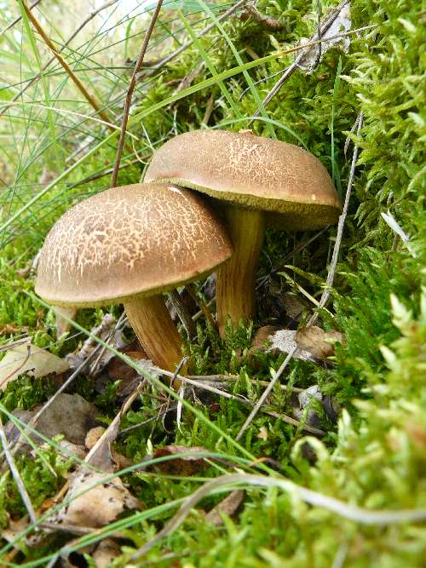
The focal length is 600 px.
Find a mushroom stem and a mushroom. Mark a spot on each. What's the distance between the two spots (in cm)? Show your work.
Mushroom stem: pixel (239, 266), depth: about 22.9 cm
Mushroom: pixel (249, 198), depth: about 19.0 cm
Offset across the image: about 2.0 cm
Depth offset = 22.9 - 19.0 = 3.9 cm
Straight-line distance = sqrt(offset across the image^2 + depth offset^2) = sqrt(2.0^2 + 3.9^2) = 4.4 cm
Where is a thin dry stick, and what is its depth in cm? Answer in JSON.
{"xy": [325, 291], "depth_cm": 20.7}
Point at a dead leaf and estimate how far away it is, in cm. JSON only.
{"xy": [102, 491], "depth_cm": 16.3}
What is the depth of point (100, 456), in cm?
18.6
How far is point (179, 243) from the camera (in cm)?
18.3
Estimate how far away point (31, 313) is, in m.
0.28
